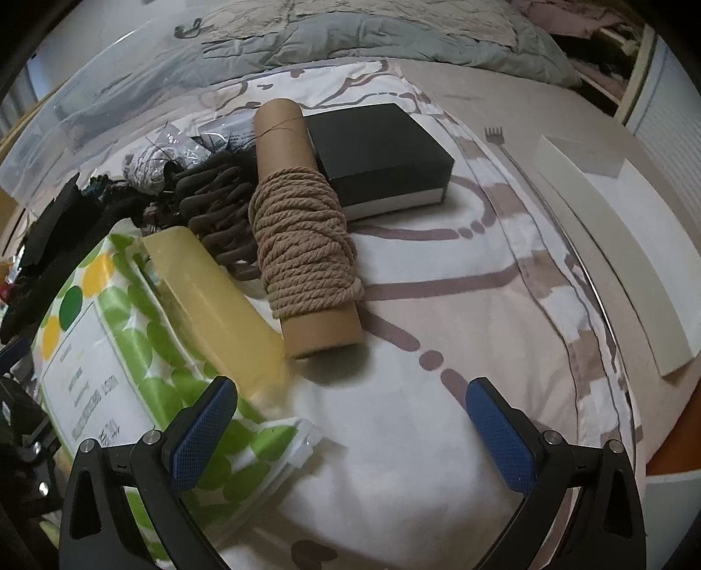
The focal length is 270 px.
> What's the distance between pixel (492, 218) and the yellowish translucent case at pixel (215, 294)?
20.4 centimeters
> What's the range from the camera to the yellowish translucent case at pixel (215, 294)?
12.6 centimeters
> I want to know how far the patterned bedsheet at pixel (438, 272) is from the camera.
17.2 centimeters
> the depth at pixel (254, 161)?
17.3 centimeters
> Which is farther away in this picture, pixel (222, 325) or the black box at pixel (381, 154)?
the black box at pixel (381, 154)
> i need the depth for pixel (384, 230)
19.0 centimeters
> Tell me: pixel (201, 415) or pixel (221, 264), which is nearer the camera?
pixel (201, 415)
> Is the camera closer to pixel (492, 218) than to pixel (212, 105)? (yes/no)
yes
